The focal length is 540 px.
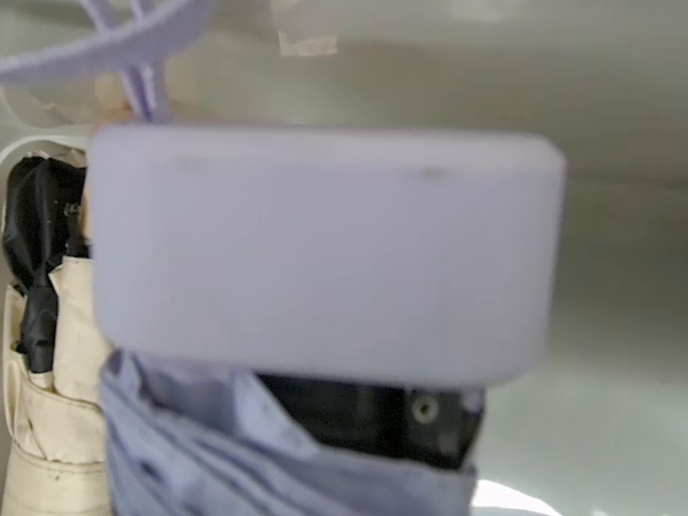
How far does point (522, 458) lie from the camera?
201 mm

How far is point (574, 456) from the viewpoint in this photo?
20.0 cm

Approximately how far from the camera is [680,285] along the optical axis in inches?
7.78

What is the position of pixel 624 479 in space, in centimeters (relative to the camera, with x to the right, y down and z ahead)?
(9.5, 7.0, 19.9)

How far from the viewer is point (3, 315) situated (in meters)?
0.173

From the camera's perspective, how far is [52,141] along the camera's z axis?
164 millimetres

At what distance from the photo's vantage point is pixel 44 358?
149 mm

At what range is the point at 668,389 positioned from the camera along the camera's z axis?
0.198 meters

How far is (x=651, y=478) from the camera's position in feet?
0.651

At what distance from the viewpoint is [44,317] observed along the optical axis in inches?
5.87
